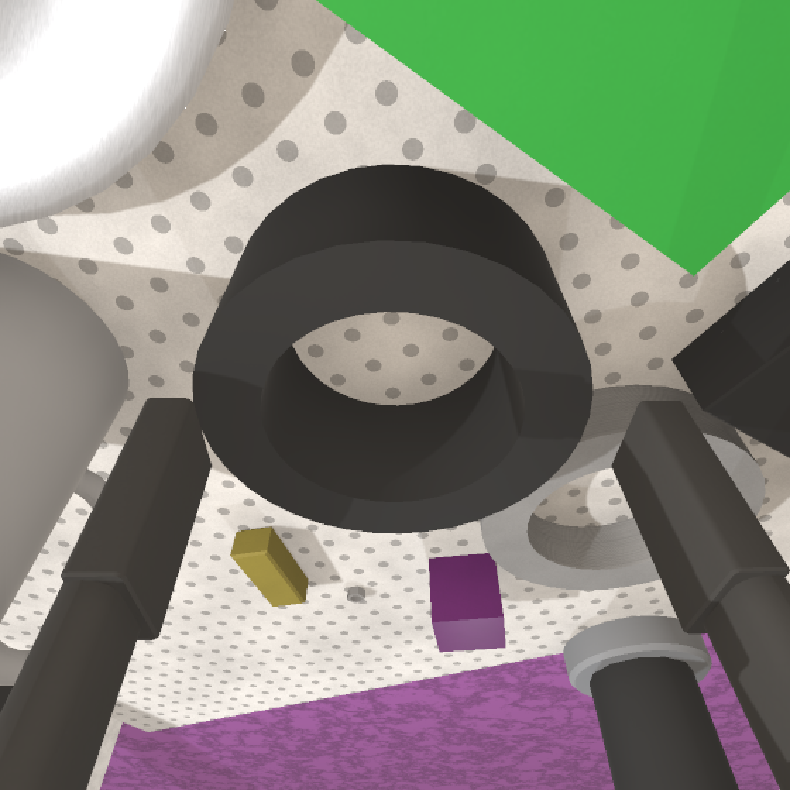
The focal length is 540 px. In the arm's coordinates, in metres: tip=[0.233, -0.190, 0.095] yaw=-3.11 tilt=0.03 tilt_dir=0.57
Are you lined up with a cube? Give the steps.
Cube: pixel (466, 603)
Going straight down, the gripper lands at: (411, 283)
Gap right in the image ~ 0.035 m
Gap up in the image ~ -0.166 m
Image right, in the arm's axes = (cos(yaw), sin(yaw)) = (cos(-3.11), sin(-3.11)) = (-1.000, -0.032)
Image up, in the arm's axes = (-sin(yaw), cos(yaw)) = (0.032, -1.000)
Move = gap right * image right + gap up * image up = 0.035 * (-1.000, -0.032) + (-0.166) * (0.032, -1.000) = (-0.040, 0.165) m
New position = tip + move = (0.233, -0.190) + (-0.040, 0.165) = (0.193, -0.025) m
Length of the move = sqrt((-0.040)**2 + 0.165**2) = 0.170 m
Lined up (within 0.02 m)? 0.170 >= 0.02, so no
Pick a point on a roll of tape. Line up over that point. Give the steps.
Roll of tape: pixel (401, 267)
Going straight down, the gripper lands at: (411, 283)
Gap right in the image ~ -0.005 m
Gap up in the image ~ 0.032 m
Image right, in the arm's axes = (cos(yaw), sin(yaw)) = (cos(-3.11), sin(-3.11)) = (-1.000, -0.032)
Image up, in the arm's axes = (-sin(yaw), cos(yaw)) = (0.032, -1.000)
Move = gap right * image right + gap up * image up = -0.005 * (-1.000, -0.032) + 0.032 * (0.032, -1.000) = (0.006, -0.032) m
New position = tip + move = (0.233, -0.190) + (0.006, -0.032) = (0.239, -0.222) m
Length of the move = sqrt(0.006**2 + (-0.032)**2) = 0.033 m
Lined up before moving (within 0.02 m)? 0.033 >= 0.02, so no
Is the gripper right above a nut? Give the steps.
Nut: pixel (356, 594)
Going straight down, the gripper lands at: (411, 283)
Gap right in the image ~ -0.023 m
Gap up in the image ~ -0.201 m
Image right, in the arm's axes = (cos(yaw), sin(yaw)) = (cos(-3.11), sin(-3.11)) = (-1.000, -0.032)
Image up, in the arm's axes = (-sin(yaw), cos(yaw)) = (0.032, -1.000)
Move = gap right * image right + gap up * image up = -0.023 * (-1.000, -0.032) + (-0.201) * (0.032, -1.000) = (0.017, 0.202) m
New position = tip + move = (0.233, -0.190) + (0.017, 0.202) = (0.250, 0.012) m
Length of the move = sqrt(0.017**2 + 0.202**2) = 0.203 m
Lined up (within 0.02 m)? 0.203 >= 0.02, so no
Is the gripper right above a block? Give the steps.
Block: pixel (270, 566)
Going straight down, the gripper lands at: (411, 283)
Gap right in the image ~ -0.065 m
Gap up in the image ~ -0.154 m
Image right, in the arm's axes = (cos(yaw), sin(yaw)) = (cos(-3.11), sin(-3.11)) = (-1.000, -0.032)
Image up, in the arm's axes = (-sin(yaw), cos(yaw)) = (0.032, -1.000)
Move = gap right * image right + gap up * image up = -0.065 * (-1.000, -0.032) + (-0.154) * (0.032, -1.000) = (0.060, 0.156) m
New position = tip + move = (0.233, -0.190) + (0.060, 0.156) = (0.293, -0.034) m
Length of the move = sqrt(0.060**2 + 0.156**2) = 0.167 m
Lined up (within 0.02 m)? 0.167 >= 0.02, so no
